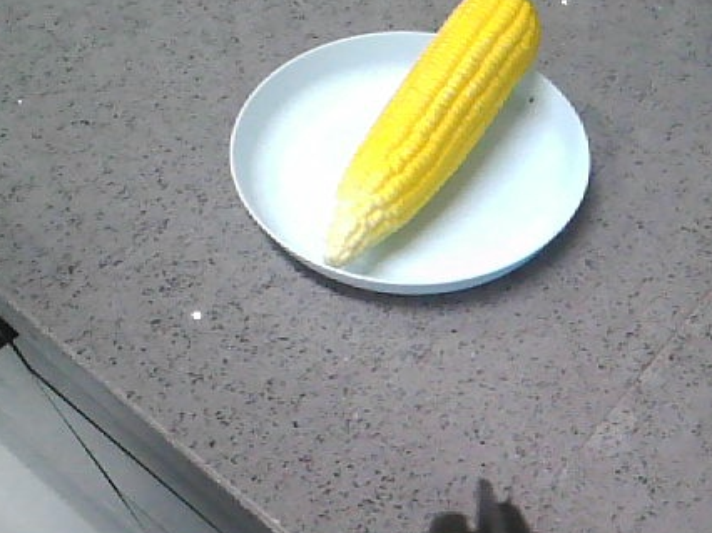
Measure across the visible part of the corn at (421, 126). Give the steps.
Real span ≈ 4.5 cm
Edge pixels: (389, 104), (466, 157)
Span in the image = √((466 - 389)² + (157 - 104)²) = 93 px
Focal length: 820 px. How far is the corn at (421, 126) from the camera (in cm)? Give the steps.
Distance from the camera = focal length × real span / span in the image = 820 × 4.5 / 93 = 39.7 cm
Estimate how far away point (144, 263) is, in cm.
39.6
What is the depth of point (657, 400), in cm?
37.4
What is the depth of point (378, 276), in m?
0.40
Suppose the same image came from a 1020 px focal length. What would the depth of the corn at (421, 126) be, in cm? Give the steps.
Distance from the camera = focal length × real span / span in the image = 1020 × 4.5 / 93 = 49.4 cm
